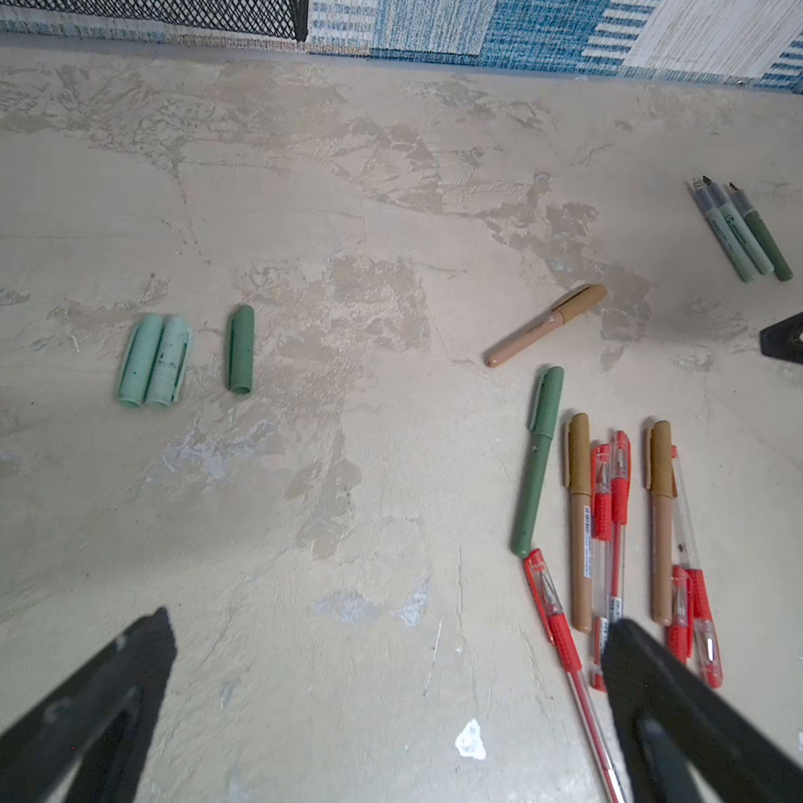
Please tell me the depth of the dark green pen cap at pixel [543, 425] as seen from the camera. about 32.4 centimetres
is the gripper right of the dark green pen cap at pixel [543, 425]
Write 1 for yes and 0 for no. 0
